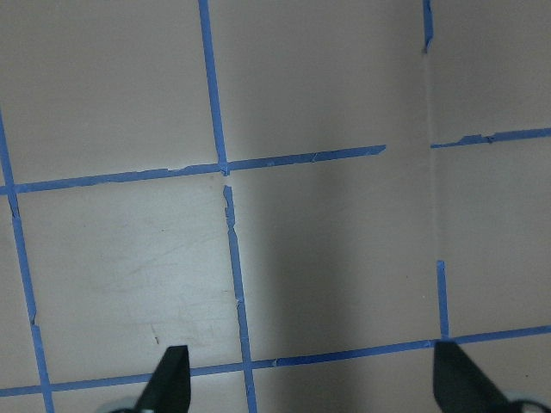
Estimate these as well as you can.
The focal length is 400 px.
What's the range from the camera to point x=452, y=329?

19.0 inches

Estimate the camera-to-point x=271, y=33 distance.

17.1 inches

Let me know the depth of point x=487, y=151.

18.1 inches

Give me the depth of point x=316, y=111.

17.6 inches

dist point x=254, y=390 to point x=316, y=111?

13.3 inches

